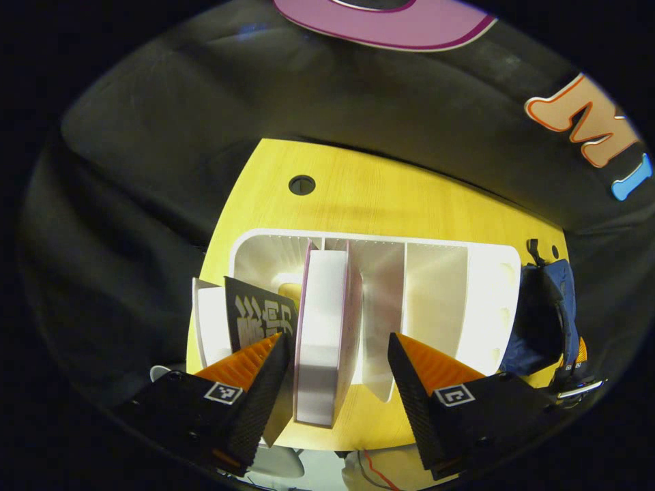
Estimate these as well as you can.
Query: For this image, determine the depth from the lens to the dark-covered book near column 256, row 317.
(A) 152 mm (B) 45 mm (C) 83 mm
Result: A
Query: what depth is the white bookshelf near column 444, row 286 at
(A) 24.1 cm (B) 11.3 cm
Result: A
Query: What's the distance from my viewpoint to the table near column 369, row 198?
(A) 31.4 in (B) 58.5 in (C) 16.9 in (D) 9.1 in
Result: C
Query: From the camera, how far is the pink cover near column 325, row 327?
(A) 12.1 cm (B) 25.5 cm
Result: A
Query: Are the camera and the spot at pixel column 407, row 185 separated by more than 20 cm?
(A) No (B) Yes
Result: B
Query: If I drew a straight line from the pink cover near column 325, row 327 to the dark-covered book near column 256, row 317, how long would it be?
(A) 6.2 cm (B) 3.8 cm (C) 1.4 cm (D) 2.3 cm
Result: A
